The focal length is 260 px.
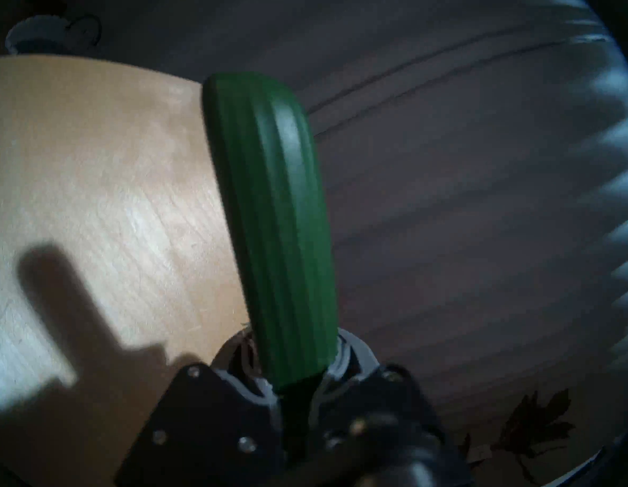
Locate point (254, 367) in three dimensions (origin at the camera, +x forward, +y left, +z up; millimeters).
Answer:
(88, 21, -44)

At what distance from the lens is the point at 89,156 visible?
0.460 feet

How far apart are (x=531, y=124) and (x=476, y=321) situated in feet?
2.74

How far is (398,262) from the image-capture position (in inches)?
42.40

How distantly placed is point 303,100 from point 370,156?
0.999ft

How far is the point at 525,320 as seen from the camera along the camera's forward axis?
1065 mm

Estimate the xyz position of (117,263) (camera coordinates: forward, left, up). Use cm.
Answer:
(13.9, 11.8, -1.2)

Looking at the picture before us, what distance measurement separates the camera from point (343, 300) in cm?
118.4

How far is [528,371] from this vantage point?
1158mm

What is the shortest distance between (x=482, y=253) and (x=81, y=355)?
120.6 cm

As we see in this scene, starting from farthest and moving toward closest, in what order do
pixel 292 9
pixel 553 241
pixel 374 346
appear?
pixel 374 346, pixel 553 241, pixel 292 9

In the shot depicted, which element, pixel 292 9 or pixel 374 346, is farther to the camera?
pixel 374 346

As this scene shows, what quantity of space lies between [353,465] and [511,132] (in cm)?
114.3

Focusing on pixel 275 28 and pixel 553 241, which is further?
pixel 553 241

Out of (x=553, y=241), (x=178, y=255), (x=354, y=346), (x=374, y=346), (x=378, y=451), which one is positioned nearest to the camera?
(x=378, y=451)

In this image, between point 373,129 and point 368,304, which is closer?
point 373,129

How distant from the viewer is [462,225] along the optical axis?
3.226 feet

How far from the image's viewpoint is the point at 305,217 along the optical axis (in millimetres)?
70

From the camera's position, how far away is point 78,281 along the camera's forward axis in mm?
113

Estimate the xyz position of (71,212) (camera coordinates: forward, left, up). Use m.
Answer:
(0.120, 0.135, 0.018)

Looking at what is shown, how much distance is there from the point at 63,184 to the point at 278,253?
147 mm

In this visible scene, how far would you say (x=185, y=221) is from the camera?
0.684 ft

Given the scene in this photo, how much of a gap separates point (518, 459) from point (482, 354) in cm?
60.3
